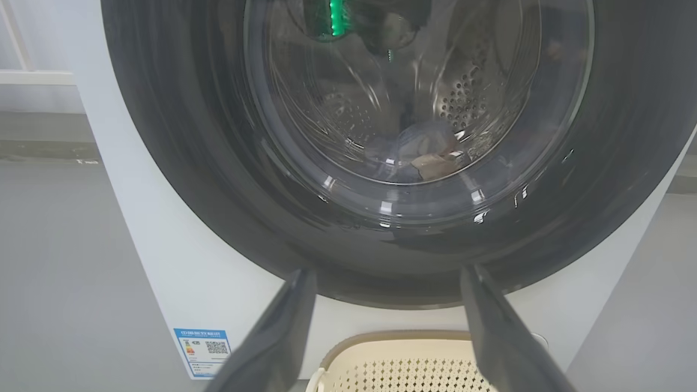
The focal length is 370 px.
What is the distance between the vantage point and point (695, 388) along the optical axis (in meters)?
0.526

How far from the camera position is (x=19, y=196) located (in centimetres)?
108.0

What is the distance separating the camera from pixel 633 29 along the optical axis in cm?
27.2

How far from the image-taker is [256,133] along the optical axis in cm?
35.9

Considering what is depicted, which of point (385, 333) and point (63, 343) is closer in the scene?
point (385, 333)

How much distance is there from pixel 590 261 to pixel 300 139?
14.97 inches

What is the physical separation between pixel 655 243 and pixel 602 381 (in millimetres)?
605

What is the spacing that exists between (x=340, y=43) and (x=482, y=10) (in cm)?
12.0

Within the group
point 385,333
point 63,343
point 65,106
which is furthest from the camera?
point 65,106

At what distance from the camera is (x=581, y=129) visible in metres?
0.318

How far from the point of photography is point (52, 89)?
49.89 inches

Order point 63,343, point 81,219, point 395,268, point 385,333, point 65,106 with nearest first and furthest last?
point 395,268 < point 385,333 < point 63,343 < point 81,219 < point 65,106

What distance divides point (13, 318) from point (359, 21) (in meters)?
0.840

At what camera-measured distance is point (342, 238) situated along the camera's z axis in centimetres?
39.8

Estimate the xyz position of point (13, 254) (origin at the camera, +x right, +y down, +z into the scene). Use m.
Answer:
(-0.752, 0.133, 0.888)

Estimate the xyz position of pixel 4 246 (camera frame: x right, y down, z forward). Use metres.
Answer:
(-0.792, 0.117, 0.913)

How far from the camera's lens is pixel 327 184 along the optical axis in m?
0.388

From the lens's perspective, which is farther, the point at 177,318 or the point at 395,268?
the point at 177,318

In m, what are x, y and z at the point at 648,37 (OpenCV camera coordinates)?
(0.239, -0.129, 0.270)

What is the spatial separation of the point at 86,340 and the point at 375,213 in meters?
0.616

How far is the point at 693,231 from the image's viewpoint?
0.981 m

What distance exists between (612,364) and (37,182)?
4.952ft

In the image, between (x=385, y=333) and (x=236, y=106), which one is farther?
(x=385, y=333)
